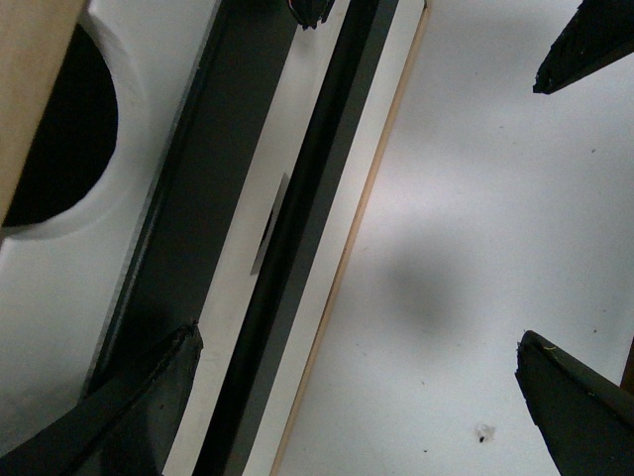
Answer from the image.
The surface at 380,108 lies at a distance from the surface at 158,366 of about 20.0 cm.
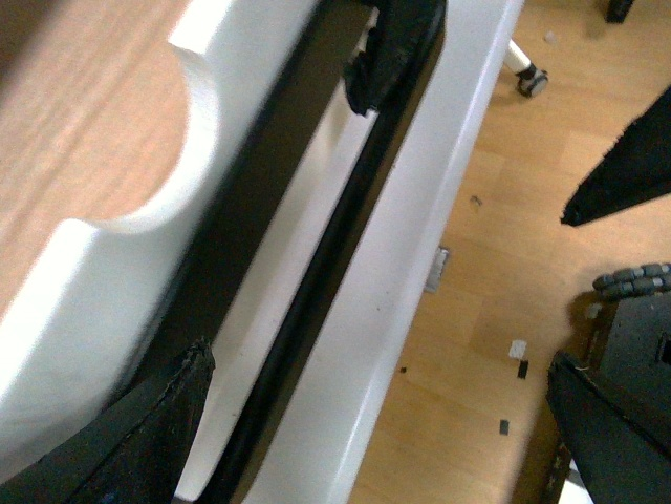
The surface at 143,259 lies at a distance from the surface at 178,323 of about 2.0 cm.
